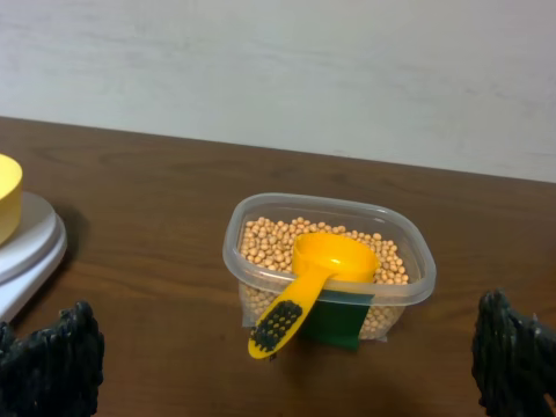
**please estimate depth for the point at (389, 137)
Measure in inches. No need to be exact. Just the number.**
24

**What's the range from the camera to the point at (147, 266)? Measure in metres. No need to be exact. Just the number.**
0.36

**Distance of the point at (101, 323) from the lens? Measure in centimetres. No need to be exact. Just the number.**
30

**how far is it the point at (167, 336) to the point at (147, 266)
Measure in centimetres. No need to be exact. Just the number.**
9

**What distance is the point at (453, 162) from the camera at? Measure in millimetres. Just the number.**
643

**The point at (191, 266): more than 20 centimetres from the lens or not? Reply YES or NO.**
YES.

